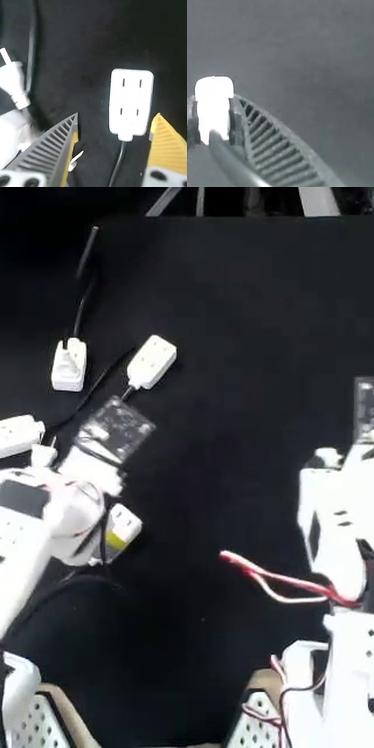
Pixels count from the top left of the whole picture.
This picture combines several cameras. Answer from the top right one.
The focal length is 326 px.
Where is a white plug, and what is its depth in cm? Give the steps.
Position in the image: (213, 93)
Edges: (196, 110), (229, 110)
Size in the image = 229 - 196 = 33 px
Actual size ~ 1.2 cm
Depth = focal length * actual size / size in the image = 326 * 1.2 / 33 = 11.9 cm
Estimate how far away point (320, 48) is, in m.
0.245
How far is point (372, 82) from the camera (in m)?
0.238
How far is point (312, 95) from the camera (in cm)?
23.3
